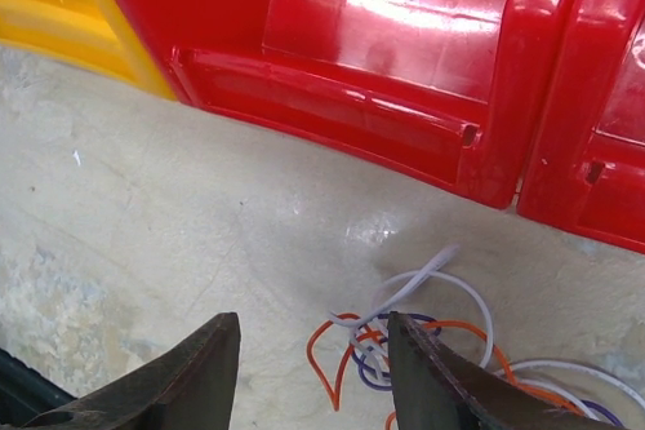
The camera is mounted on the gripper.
The red plastic bin at pixel (401, 56): how far in front of the fingers, along the direction the hand points, in m? Digits only.
0.083
Fingertips: closer than 0.07 m to the yellow plastic bin at pixel (35, 3)? Yes or no?
No.
Checking alignment with the red plastic bin at pixel (401, 56): does the arm go left or right?
right
